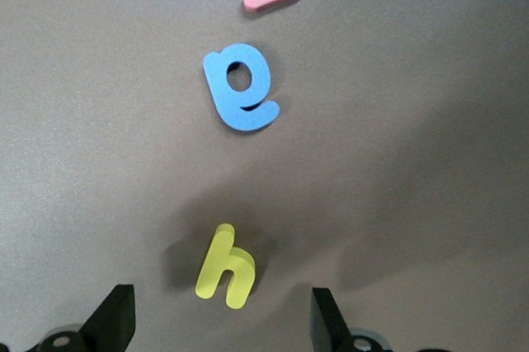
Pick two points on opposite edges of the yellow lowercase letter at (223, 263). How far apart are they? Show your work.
Physical size ~ 2.3 cm
Opposite edges: (205, 257), (255, 275)
Size in the image = sqrt((255 - 205)**2 + (275 - 257)**2) = 53 px
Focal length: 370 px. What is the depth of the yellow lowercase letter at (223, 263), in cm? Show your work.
Distance from the camera = focal length * physical size / size in the image = 370 * 2.3 / 53 = 16.1 cm
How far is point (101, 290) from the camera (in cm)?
17.0
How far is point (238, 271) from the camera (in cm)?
15.9
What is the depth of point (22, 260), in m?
0.167
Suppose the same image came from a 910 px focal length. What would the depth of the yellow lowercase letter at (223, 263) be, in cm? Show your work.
Distance from the camera = focal length * physical size / size in the image = 910 * 2.3 / 53 = 39.5 cm
